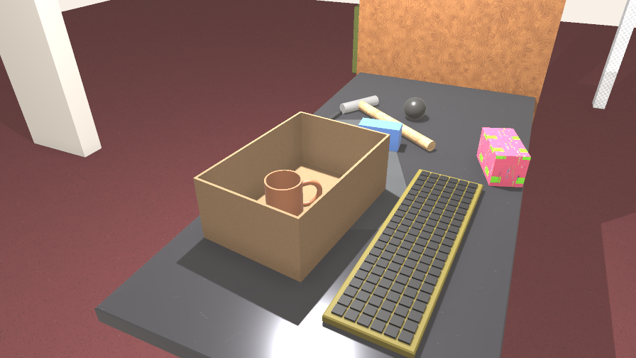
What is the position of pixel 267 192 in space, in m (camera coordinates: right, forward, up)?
(-0.085, 0.765, -0.023)

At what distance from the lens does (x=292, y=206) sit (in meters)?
0.771

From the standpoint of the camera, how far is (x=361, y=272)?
2.213ft

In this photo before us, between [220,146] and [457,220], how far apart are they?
68.37 inches

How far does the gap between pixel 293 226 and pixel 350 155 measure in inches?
12.12

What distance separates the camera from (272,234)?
66.4cm

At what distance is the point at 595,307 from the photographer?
1.415 m

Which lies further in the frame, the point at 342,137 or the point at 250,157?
the point at 342,137

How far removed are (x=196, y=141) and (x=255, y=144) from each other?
5.432ft

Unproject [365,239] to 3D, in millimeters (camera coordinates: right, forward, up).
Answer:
(81, 764, -103)

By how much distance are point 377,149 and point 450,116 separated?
46.5 cm

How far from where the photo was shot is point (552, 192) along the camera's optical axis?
1.956 meters

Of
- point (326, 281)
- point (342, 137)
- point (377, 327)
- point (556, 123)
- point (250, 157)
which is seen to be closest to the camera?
point (377, 327)

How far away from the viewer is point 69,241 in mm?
1701

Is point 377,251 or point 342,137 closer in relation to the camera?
point 377,251

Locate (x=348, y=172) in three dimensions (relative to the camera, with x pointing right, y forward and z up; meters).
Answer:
(0.048, 0.717, 0.010)

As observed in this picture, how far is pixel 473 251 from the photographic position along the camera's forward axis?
29.08 inches

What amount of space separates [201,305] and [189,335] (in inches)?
2.03

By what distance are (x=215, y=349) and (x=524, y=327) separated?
110.1 centimetres

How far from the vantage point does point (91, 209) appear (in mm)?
1873

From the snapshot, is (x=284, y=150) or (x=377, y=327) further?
(x=284, y=150)

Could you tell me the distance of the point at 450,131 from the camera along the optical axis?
1.107 metres

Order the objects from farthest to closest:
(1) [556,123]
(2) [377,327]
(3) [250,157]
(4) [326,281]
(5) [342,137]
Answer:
1. (1) [556,123]
2. (5) [342,137]
3. (3) [250,157]
4. (4) [326,281]
5. (2) [377,327]
